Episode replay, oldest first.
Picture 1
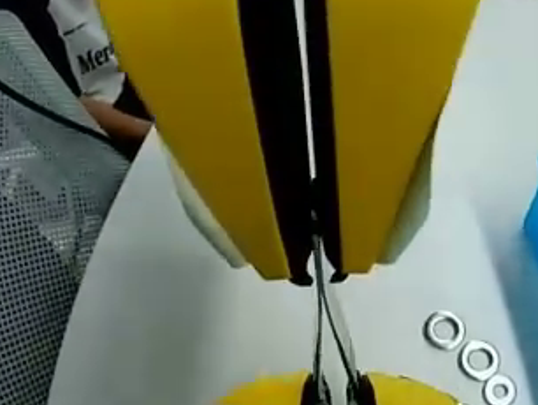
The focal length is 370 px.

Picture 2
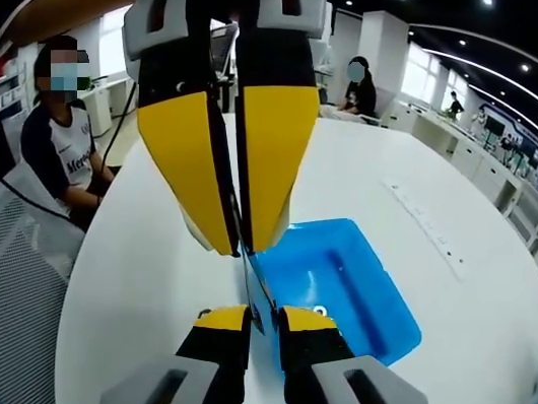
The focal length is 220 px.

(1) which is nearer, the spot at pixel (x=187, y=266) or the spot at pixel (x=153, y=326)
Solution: The spot at pixel (x=153, y=326).
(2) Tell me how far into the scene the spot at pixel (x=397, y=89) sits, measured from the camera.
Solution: 343.0 centimeters.
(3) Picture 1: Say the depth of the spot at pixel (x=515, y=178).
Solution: 20.5 centimeters.
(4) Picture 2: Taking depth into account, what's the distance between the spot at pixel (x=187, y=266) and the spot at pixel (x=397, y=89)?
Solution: 486.2 centimeters.
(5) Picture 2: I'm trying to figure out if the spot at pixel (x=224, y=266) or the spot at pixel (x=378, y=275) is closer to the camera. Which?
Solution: The spot at pixel (x=378, y=275).
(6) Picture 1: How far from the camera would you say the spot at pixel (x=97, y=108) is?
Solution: 64.0 centimeters.
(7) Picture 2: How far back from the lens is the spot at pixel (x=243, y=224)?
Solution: 6.3 centimeters.
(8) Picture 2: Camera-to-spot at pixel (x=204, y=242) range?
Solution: 6.0 centimeters.
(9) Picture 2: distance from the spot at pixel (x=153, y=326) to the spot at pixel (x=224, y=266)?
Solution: 10.9 centimeters.
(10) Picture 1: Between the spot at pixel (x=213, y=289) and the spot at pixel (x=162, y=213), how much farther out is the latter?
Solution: 4.2 centimeters.
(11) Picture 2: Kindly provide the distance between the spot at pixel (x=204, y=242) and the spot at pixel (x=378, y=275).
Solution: 19.8 centimeters.
